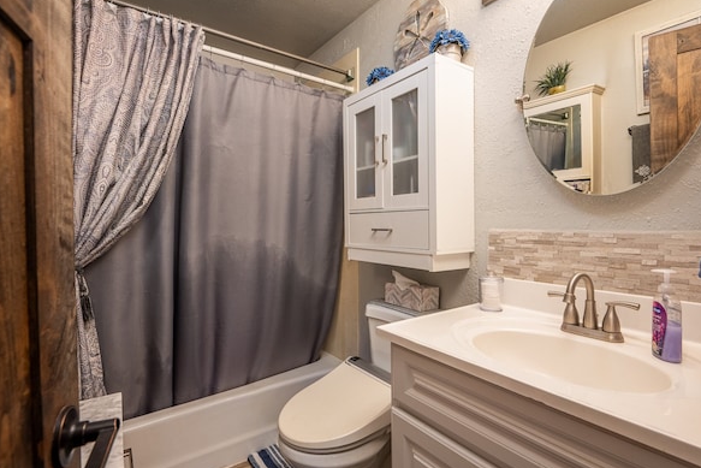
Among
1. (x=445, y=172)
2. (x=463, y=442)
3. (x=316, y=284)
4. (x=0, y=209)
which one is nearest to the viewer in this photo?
(x=0, y=209)

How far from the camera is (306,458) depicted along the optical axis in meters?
1.08

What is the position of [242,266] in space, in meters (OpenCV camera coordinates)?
(-0.54, 0.16, 1.73)

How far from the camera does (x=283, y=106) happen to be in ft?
5.96

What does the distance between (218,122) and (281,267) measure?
2.57 feet

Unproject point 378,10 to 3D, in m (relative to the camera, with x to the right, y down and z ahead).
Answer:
(0.15, -1.17, 1.77)

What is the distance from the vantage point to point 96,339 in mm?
1361

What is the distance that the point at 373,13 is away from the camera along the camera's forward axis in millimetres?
1807

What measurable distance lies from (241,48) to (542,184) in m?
2.13

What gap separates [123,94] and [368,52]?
3.92 ft

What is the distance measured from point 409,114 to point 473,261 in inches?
24.6

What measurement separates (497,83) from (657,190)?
62cm

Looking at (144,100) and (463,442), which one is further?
(144,100)

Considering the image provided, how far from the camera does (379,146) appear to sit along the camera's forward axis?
1.42m

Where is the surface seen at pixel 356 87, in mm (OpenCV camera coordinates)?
(38, -849, 1974)

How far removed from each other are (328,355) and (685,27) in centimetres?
203

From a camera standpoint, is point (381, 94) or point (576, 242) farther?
point (381, 94)

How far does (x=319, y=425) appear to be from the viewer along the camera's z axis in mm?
1157

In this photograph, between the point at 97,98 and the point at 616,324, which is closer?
the point at 616,324

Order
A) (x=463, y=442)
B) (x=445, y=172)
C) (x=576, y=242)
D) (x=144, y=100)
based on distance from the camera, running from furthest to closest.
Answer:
1. (x=144, y=100)
2. (x=445, y=172)
3. (x=576, y=242)
4. (x=463, y=442)

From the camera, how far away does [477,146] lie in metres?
1.29

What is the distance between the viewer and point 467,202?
1.28 meters

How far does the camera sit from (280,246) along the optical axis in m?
1.84
